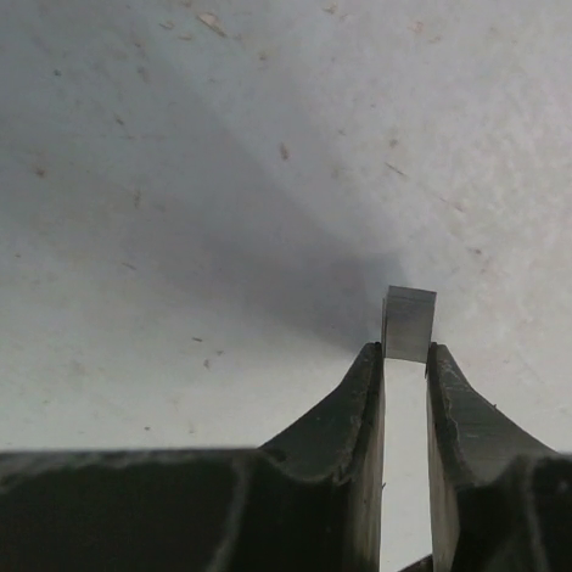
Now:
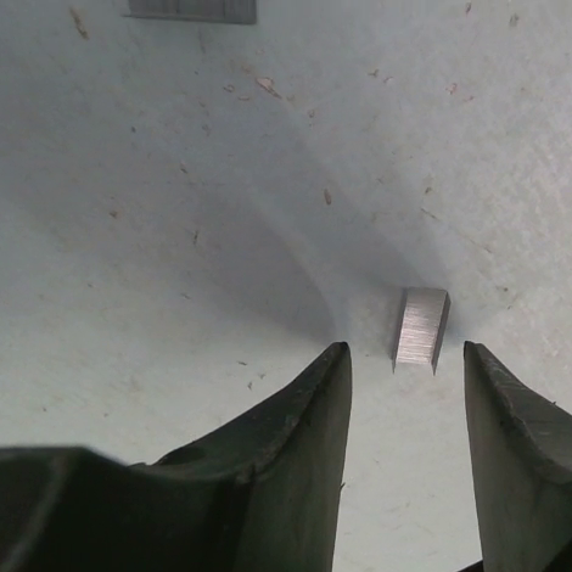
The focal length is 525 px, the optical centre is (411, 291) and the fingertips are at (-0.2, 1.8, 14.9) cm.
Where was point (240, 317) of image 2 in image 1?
[192, 288]
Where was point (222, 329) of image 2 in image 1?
[172, 302]
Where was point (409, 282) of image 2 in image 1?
[376, 247]
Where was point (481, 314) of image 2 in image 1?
[453, 279]
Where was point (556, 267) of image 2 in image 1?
[531, 226]
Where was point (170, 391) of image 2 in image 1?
[118, 373]
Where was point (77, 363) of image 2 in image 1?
[8, 345]
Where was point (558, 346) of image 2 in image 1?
[533, 311]
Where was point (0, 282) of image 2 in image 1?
out of view
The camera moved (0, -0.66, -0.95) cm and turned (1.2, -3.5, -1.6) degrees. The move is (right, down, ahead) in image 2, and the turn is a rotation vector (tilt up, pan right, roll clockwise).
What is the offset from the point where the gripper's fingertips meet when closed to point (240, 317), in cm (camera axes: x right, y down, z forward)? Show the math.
In image 1: (192, 288)
Lens distortion: small
With the camera's turn undone = (192, 288) rotated by (-1.2, 3.5, 1.6) degrees = (229, 293)
Parallax in y = 293 - 317 = -24 px
Pixels from centre = 293 - 291 = 2 px
Depth = (focal length × move down - pixels from centre × move ahead) / parallax = (525 × (-0.66) - 2 × (-0.95)) / (-24) = (-346.5 - (-1.9)) / (-24) = -344.6 / (-24) = 14.4 cm
Right of the camera = (x - centre x) × depth / focal length = (240 - 411) × 14.4 / 525 = -4.7 cm
Down from the camera = (y - centre y) × depth / focal length = (317 - 291) × 14.4 / 525 = 0.7 cm
Offset = (right, down, depth) - fingertips = (-4.7, 0.7, 14.4) - (-0.2, 1.8, 14.9) = (-4.5, -1.1, -0.5) cm
Would closing now pinch that exact spot? maybe
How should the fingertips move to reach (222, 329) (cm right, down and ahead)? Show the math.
In image 1: (172, 302)
Lens distortion: small
With the camera's turn undone = (172, 302) rotated by (-1.2, 3.5, 1.6) degrees = (209, 307)
Parallax in y = 307 - 329 = -22 px
Pixels from centre = 307 - 291 = 16 px
Depth = (focal length × move down - pixels from centre × move ahead) / parallax = (525 × (-0.66) - 16 × (-0.95)) / (-22) = (-346.5 - (-15.2)) / (-22) = -331.3 / (-22) = 15.1 cm
Right of the camera = (x - centre x) × depth / focal length = (222 - 411) × 15.1 / 525 = -5.4 cm
Down from the camera = (y - centre y) × depth / focal length = (329 - 291) × 15.1 / 525 = 1.1 cm
Offset = (right, down, depth) - fingertips = (-5.4, 1.1, 15.1) - (-0.2, 1.8, 14.9) = (-5.2, -0.7, 0.2) cm
Would closing now pinch that exact spot? no
